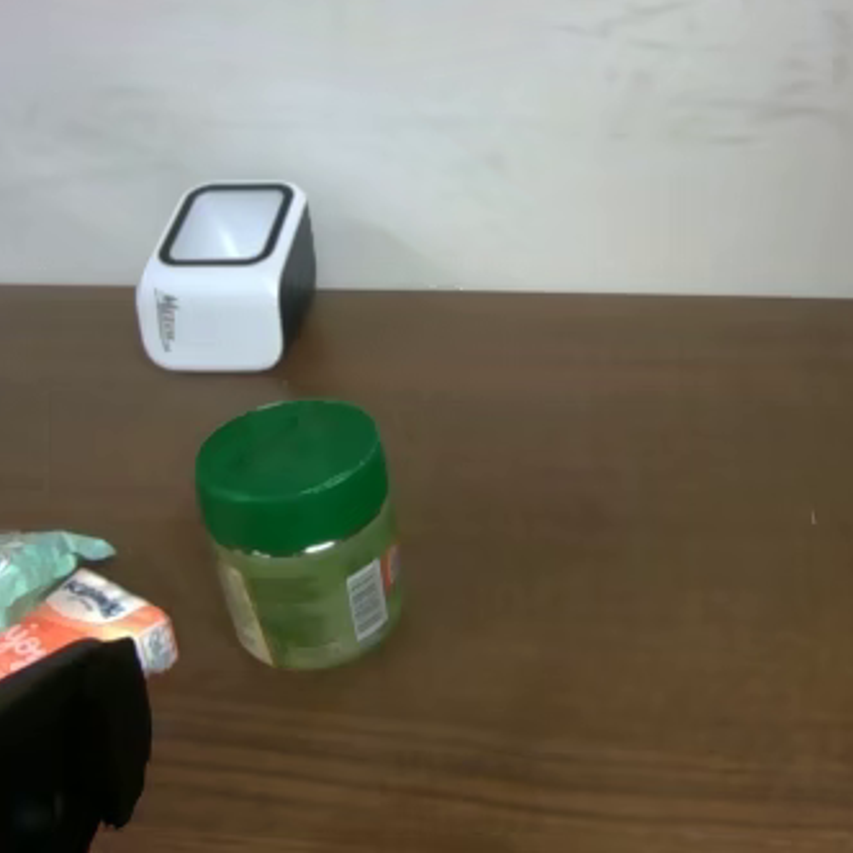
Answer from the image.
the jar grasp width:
6.2 centimeters
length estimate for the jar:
9.9 centimeters
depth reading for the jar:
29.0 centimeters
